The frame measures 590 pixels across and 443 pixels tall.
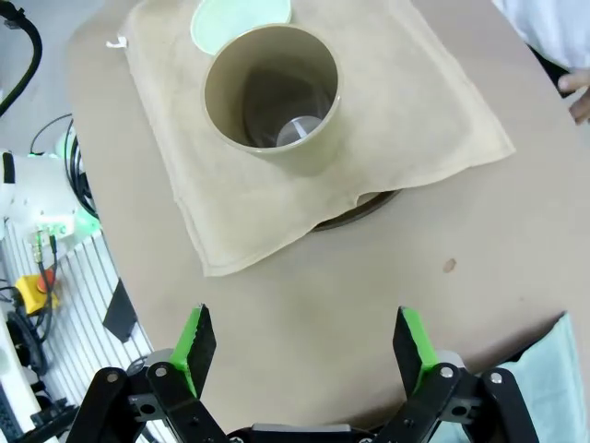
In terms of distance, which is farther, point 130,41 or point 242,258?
point 130,41

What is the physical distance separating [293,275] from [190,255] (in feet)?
0.38

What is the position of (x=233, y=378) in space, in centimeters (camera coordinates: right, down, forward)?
(-7.1, 16.2, 33.4)

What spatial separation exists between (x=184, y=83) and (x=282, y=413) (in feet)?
1.29

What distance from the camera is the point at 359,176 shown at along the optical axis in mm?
325

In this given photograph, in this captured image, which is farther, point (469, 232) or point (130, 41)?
point (130, 41)

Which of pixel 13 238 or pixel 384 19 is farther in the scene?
pixel 13 238

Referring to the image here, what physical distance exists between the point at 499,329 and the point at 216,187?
336 millimetres

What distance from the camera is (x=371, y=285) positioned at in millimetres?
320

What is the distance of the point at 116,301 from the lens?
0.51 metres

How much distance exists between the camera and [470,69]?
1.045 feet

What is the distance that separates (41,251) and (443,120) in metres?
0.71

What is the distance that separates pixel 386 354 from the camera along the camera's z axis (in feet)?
1.02

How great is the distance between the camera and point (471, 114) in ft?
1.03

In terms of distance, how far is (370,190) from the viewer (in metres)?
0.32

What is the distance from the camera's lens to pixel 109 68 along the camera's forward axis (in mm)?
394

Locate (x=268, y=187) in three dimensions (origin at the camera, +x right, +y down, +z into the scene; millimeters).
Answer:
(-31, -42, 338)

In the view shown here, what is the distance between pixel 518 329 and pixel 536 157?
0.19m

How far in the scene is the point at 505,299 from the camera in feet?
0.97

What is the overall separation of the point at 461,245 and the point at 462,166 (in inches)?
3.16

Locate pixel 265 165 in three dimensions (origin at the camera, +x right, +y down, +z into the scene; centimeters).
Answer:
(-3.5, -6.6, 34.0)

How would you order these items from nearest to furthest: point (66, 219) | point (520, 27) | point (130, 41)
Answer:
1. point (520, 27)
2. point (130, 41)
3. point (66, 219)

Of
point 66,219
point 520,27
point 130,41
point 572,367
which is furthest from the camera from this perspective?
point 66,219
